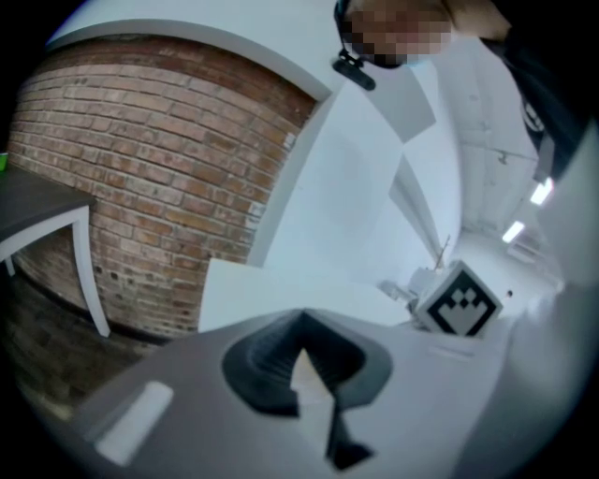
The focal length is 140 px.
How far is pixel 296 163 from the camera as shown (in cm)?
41.7

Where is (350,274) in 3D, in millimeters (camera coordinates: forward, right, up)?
(611, 229, -159)

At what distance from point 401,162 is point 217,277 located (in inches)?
39.28

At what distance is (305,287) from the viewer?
412 mm

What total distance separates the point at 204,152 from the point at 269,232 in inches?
14.27

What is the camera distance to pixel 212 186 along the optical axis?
1.428ft

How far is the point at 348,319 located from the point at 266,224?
1.433 feet

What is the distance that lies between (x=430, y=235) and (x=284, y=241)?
2.185 metres

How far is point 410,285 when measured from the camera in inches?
43.76

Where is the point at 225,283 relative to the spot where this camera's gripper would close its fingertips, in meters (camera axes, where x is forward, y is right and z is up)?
(0.160, -0.165, -0.038)

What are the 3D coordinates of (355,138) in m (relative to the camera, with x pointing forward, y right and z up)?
(0.401, 0.186, 0.341)

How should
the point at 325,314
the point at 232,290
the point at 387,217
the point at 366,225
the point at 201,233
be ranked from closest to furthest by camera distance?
the point at 325,314
the point at 232,290
the point at 201,233
the point at 366,225
the point at 387,217

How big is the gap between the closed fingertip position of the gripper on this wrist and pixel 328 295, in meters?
0.344

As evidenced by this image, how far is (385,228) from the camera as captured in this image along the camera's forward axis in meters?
0.981

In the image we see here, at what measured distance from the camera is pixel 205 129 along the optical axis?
1.161ft

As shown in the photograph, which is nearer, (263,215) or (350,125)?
(350,125)

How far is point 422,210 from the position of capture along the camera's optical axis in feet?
3.524

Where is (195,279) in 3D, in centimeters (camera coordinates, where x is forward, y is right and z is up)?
(50.6, -44.3, -16.8)

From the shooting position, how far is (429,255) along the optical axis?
194.4 cm

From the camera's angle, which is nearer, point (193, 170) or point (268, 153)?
point (193, 170)

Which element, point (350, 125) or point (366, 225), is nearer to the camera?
point (350, 125)

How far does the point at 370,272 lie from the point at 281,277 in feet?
3.127

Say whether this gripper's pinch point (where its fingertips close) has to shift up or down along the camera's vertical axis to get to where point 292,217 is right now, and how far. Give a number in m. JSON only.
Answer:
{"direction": "up", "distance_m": 0.117}

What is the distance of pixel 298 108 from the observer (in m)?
0.450

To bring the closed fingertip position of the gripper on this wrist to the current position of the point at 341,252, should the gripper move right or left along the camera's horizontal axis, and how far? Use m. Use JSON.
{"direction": "right", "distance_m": 0.151}

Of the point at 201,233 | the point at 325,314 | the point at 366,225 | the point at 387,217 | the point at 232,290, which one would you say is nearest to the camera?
the point at 325,314

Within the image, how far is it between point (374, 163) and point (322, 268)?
0.458 meters
